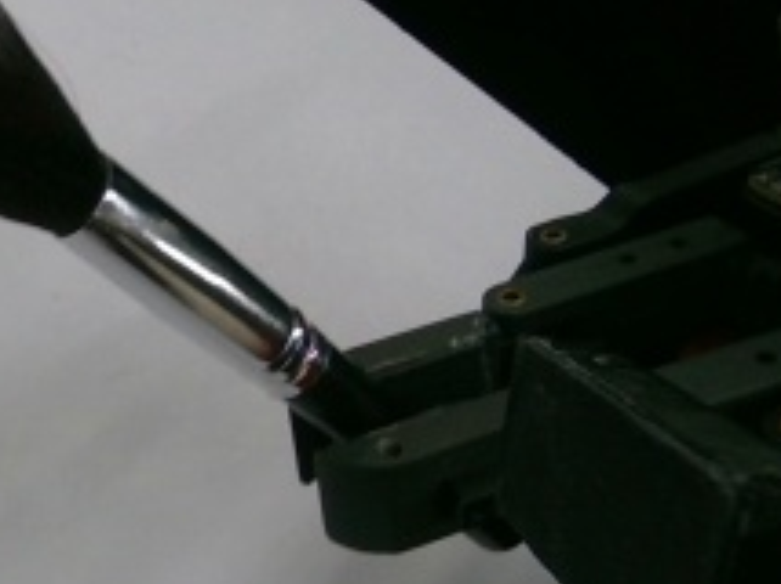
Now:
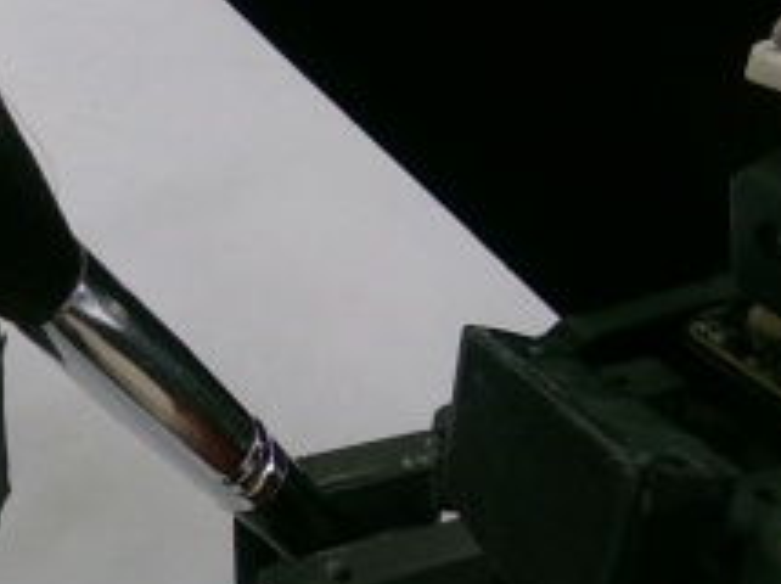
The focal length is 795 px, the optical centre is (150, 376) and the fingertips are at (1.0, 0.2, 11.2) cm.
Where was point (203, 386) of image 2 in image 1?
[240, 282]
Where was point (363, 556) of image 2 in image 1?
[412, 432]
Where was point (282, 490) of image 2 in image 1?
[327, 375]
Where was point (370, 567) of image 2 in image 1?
[420, 441]
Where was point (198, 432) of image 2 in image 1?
[239, 325]
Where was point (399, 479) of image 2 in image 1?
[448, 360]
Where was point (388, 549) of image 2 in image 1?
[437, 423]
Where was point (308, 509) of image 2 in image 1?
[355, 391]
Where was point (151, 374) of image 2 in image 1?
[184, 276]
